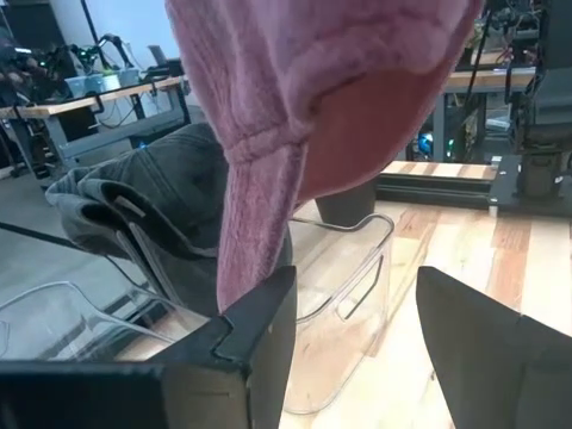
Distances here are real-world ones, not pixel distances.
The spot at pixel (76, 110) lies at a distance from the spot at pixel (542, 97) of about 3.45 metres.
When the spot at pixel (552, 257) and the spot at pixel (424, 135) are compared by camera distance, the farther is the spot at pixel (424, 135).
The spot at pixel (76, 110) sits 3.20 metres from the camera.
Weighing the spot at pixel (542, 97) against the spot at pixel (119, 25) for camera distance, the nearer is the spot at pixel (542, 97).
